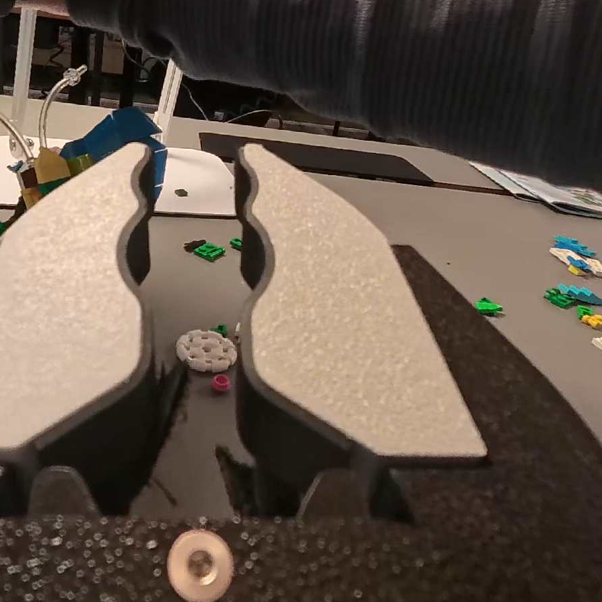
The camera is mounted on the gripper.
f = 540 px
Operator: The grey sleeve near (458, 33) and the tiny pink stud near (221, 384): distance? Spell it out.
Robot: eighteen centimetres
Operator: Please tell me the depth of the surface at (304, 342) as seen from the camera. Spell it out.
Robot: eight centimetres
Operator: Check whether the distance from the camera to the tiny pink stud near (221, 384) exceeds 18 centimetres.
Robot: yes
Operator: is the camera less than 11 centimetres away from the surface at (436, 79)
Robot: no
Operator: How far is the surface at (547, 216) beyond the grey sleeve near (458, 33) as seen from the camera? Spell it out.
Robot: thirty-six centimetres
